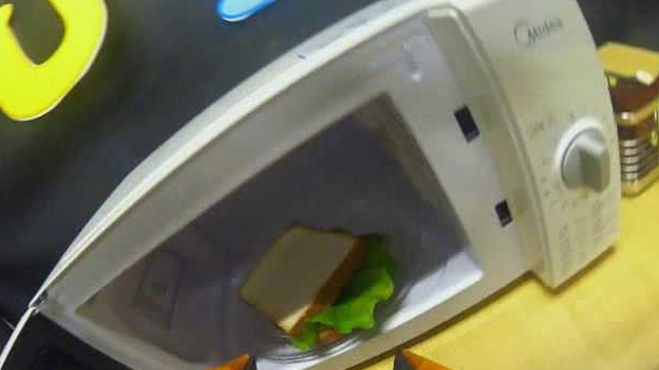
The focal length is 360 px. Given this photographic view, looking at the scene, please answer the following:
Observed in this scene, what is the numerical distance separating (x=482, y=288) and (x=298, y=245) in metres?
0.168

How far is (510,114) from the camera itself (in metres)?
0.139

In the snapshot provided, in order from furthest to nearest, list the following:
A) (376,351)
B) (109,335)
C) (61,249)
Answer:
(61,249)
(376,351)
(109,335)

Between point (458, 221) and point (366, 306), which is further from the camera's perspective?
point (366, 306)

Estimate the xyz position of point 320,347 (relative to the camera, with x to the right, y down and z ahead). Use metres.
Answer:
(-0.006, 0.152, 0.257)

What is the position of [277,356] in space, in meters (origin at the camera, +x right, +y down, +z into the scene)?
(-0.046, 0.173, 0.272)

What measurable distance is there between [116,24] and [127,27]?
0.81 inches

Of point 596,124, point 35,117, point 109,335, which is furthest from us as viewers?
point 35,117

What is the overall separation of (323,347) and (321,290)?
0.060m

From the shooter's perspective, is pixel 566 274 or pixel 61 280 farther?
pixel 566 274

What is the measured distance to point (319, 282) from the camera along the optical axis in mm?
259

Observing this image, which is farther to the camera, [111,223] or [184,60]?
[184,60]

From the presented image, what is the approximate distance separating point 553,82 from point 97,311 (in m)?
0.325

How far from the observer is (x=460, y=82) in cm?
15.0

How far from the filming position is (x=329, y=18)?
0.446 metres

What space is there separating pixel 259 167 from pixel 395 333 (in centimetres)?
18.9

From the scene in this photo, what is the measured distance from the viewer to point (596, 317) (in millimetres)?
185

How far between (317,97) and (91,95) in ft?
1.478

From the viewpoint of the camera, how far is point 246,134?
0.491ft

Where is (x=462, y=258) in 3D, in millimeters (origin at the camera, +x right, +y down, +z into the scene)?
(102, 61, 245)

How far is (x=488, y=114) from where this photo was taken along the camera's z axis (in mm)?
150

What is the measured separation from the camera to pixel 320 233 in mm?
309

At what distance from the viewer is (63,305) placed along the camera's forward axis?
173 mm
